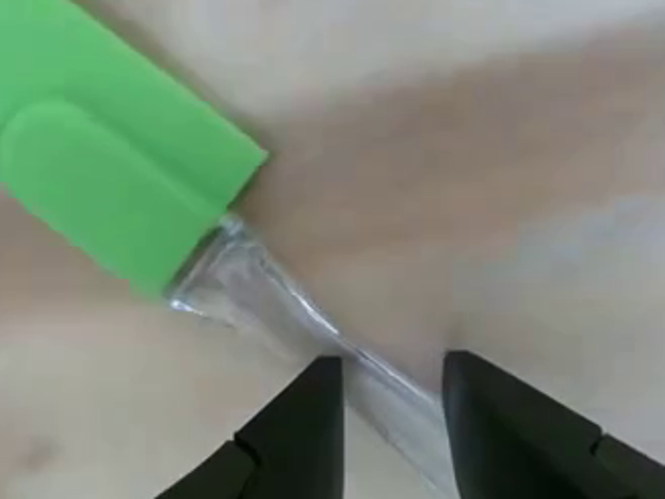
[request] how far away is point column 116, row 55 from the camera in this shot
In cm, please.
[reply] 9.6 centimetres.
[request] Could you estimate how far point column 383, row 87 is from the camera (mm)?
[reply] 96 millimetres.
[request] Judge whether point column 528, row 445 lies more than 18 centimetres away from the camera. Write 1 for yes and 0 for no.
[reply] 0
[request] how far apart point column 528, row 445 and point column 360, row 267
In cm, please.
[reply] 4.2 centimetres.
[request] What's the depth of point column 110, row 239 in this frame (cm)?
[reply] 10.4 centimetres.
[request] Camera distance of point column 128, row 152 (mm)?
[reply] 99 millimetres.
